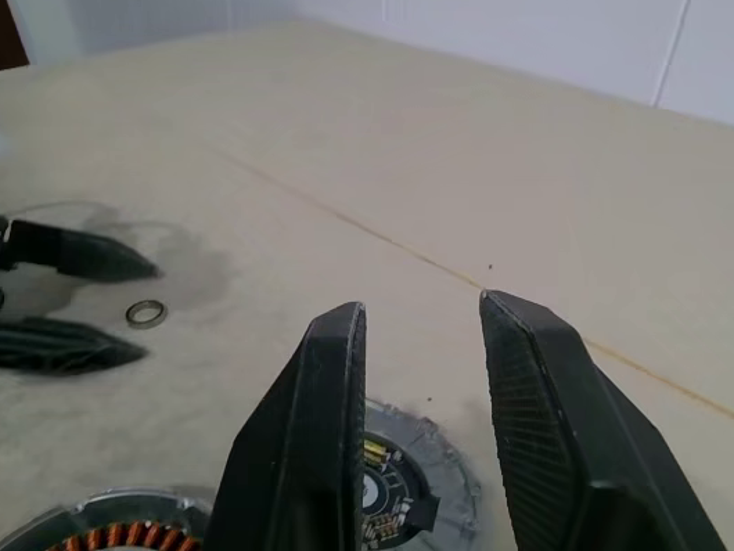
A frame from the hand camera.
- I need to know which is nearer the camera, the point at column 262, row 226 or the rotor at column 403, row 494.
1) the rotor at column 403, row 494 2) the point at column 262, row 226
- 1
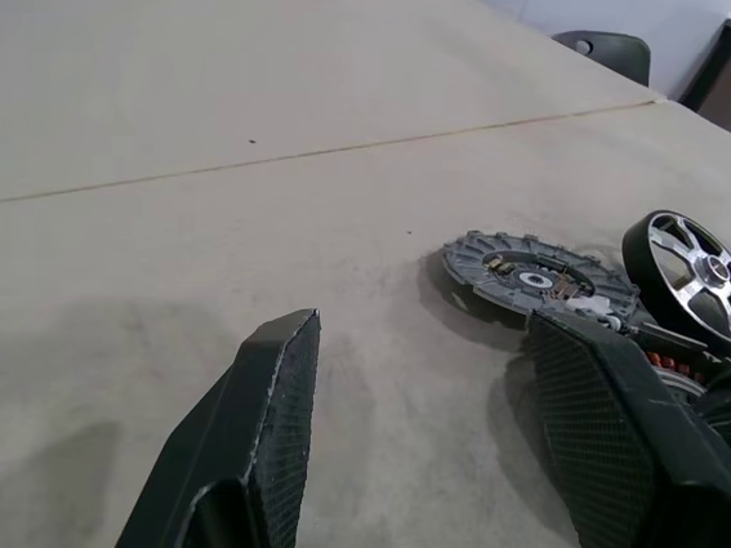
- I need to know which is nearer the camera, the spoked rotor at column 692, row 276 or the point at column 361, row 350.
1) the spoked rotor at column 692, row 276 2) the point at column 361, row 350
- 2
